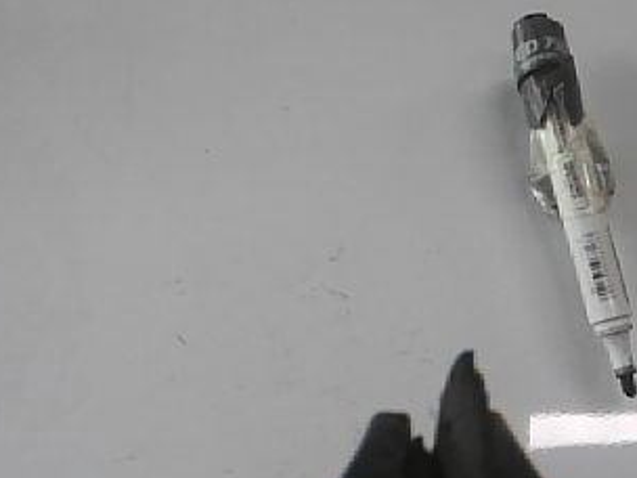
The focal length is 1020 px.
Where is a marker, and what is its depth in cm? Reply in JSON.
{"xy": [573, 181], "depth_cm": 35.3}
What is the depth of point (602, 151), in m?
0.369
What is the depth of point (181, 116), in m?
0.387
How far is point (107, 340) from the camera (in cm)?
36.7
